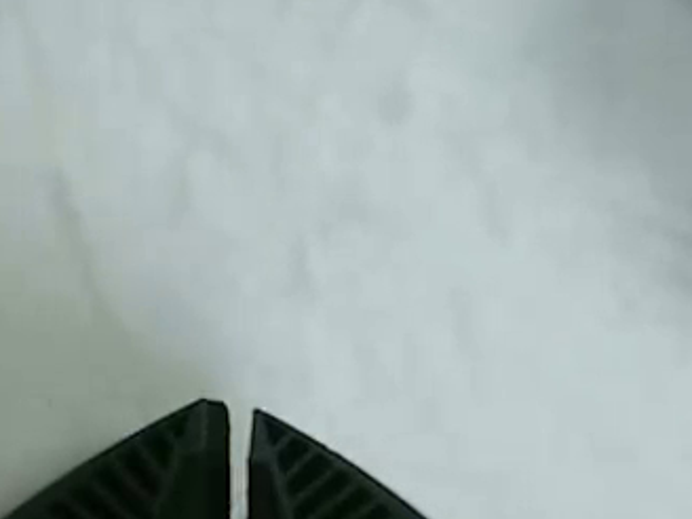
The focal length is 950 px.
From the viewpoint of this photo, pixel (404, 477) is 13.9 cm away.
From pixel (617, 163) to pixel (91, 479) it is 9.3 cm.
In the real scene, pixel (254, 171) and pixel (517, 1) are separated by 5.0 cm, point to point.
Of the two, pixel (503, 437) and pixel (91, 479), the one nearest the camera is pixel (91, 479).
